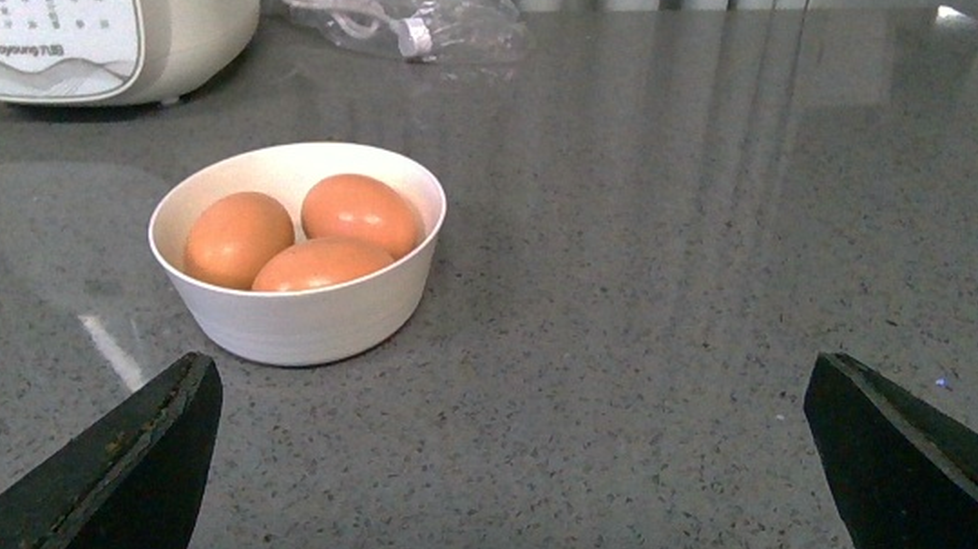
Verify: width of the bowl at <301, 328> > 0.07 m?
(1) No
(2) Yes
2

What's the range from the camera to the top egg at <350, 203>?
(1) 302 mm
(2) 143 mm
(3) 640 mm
1

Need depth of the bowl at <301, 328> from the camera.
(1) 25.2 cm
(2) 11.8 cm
1

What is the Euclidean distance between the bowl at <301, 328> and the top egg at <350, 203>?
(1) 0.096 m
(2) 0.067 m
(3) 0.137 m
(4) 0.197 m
2

